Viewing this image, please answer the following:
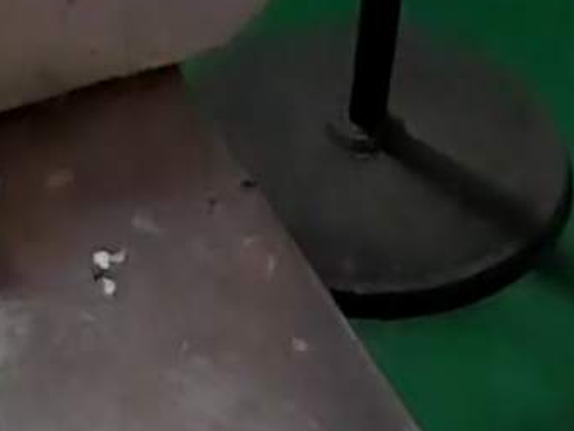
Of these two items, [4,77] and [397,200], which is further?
[397,200]

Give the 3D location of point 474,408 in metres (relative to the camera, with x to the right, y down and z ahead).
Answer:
(0.178, 0.183, 1.222)

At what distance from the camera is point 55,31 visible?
0.31 metres

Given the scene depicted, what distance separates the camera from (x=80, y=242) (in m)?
0.29

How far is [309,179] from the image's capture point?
4.061ft

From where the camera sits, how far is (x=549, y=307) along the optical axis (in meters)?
1.26

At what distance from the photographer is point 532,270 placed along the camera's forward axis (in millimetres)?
1260

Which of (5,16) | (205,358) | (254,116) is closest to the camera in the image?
(205,358)

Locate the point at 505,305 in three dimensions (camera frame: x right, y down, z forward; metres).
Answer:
(0.210, 0.088, 1.250)

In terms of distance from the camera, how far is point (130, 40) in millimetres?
316

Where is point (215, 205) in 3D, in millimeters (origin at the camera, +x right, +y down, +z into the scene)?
(-17, -2, 298)

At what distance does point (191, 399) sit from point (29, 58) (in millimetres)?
99

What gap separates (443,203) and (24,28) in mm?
987

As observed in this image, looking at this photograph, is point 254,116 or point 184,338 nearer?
point 184,338

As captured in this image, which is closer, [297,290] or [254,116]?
[297,290]

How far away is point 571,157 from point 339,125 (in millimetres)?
233

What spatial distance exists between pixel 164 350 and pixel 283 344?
2.6 cm

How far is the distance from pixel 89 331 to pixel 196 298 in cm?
2.5

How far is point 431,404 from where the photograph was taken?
1.22 metres

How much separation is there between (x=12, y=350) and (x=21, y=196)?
0.04 meters

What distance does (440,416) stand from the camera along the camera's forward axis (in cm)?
121.6

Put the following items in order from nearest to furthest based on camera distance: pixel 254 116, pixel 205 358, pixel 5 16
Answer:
pixel 205 358 < pixel 5 16 < pixel 254 116

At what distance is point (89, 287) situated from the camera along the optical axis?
282 mm
